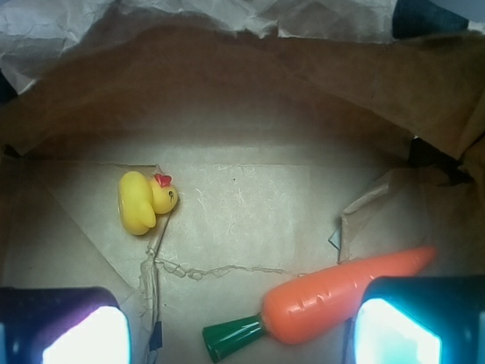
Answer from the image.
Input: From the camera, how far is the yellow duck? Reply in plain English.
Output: I'd say 14.6 cm.
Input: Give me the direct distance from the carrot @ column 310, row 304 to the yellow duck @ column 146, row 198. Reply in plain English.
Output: The distance is about 9.4 cm.
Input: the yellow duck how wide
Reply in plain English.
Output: About 2.9 cm across.
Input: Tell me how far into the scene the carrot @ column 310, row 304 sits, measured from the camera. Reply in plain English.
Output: Around 13.8 cm.
